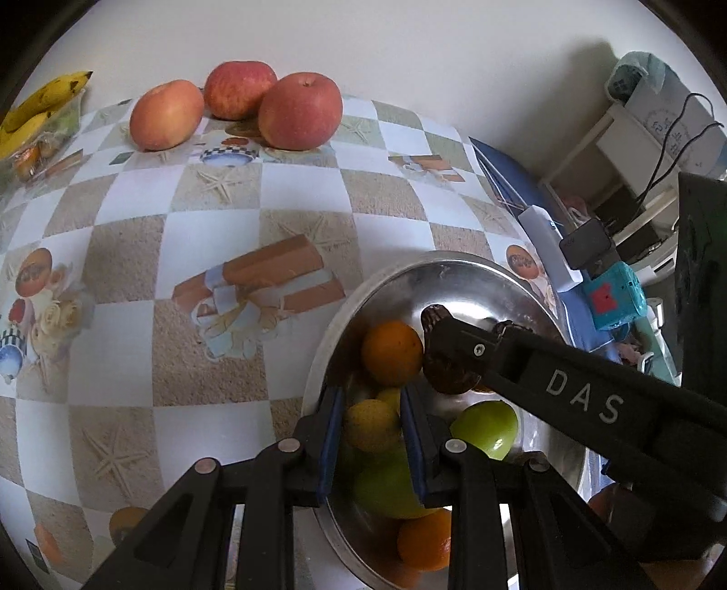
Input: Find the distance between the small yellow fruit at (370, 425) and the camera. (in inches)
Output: About 4.4 in.
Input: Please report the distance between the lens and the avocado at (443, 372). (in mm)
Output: Roughly 140 mm from the viewpoint.
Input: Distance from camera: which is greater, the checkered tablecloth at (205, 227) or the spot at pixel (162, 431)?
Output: It would be the checkered tablecloth at (205, 227).
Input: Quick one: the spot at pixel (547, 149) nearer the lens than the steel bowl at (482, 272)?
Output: No
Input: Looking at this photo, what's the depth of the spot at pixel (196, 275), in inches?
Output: Approximately 5.5 in.
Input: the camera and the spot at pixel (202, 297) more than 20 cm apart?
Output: No
